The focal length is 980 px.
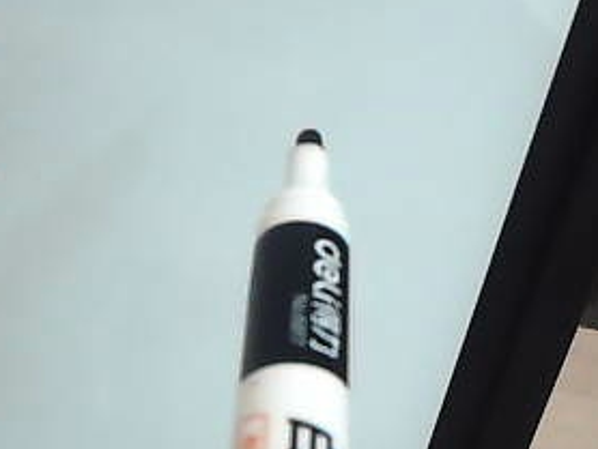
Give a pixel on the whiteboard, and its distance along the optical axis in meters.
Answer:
(136, 78), 0.340 meters

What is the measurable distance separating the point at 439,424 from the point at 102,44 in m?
0.196

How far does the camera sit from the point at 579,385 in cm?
196.5

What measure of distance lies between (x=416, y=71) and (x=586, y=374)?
1.802 metres

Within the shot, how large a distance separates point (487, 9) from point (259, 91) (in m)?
0.080

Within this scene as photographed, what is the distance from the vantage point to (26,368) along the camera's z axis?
39.3 centimetres

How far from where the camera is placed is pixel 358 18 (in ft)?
1.077

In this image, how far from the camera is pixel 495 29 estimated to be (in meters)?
0.327

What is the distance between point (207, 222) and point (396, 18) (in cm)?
9.9

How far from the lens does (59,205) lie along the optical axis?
362 mm

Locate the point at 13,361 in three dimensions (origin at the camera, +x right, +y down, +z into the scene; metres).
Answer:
(-0.112, 0.055, 0.392)

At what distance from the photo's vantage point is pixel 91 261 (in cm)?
37.1

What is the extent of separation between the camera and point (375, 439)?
1.320 feet

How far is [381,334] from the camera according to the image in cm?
38.0

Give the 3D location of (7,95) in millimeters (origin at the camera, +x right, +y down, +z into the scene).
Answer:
(-98, -43, 345)
